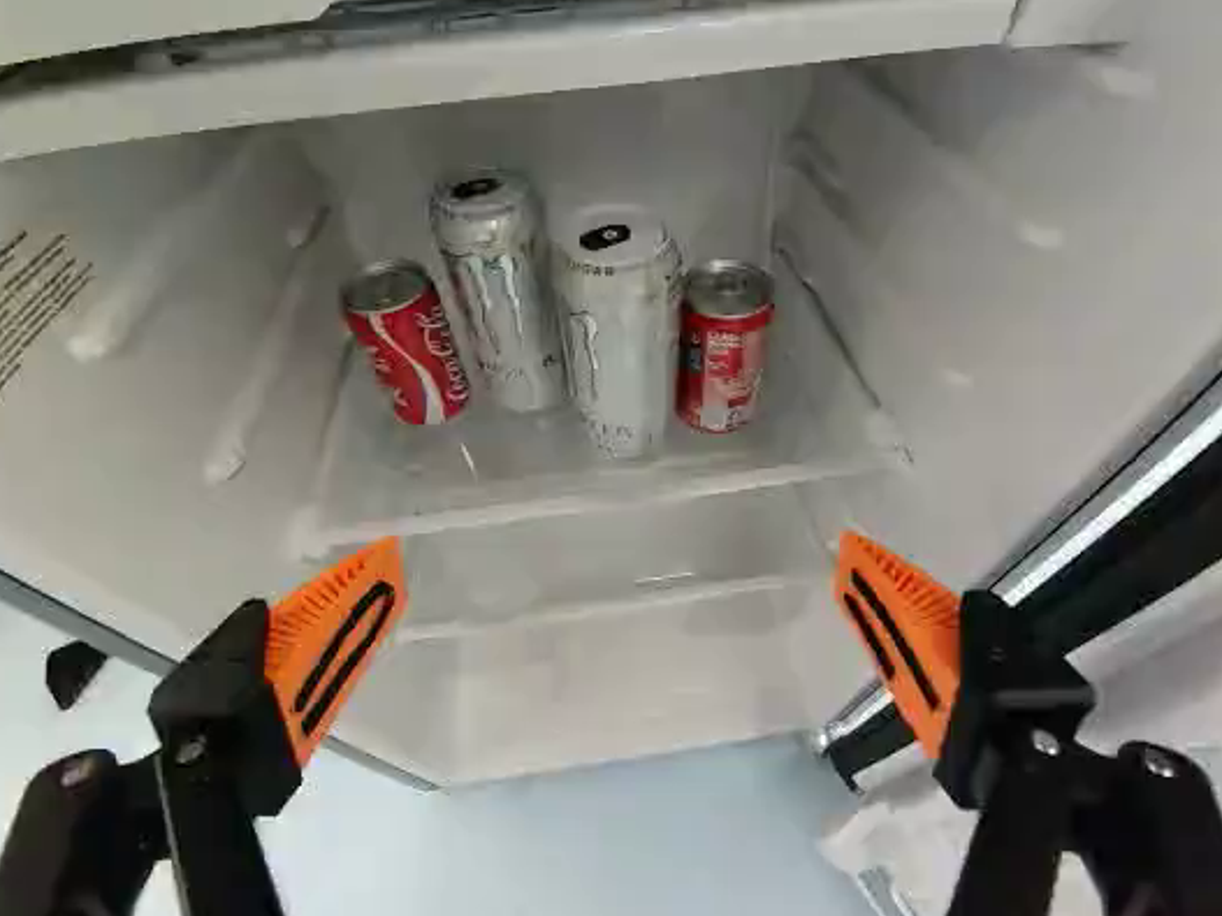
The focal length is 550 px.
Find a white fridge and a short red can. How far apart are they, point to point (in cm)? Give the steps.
White fridge: at (550, 743), depth ≈ 59.9 cm
Short red can: at (404, 342), depth ≈ 34.0 cm
Difference across the image ≈ 39.8 cm
Depth difference = 59.9 - 34.0 = 25.9 cm
Total distance = √(difference across the image² + depth difference²) = √(39.8² + 25.9²) = 47.5 cm
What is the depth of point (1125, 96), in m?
0.190
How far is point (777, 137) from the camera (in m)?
0.461
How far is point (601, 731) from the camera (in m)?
0.605
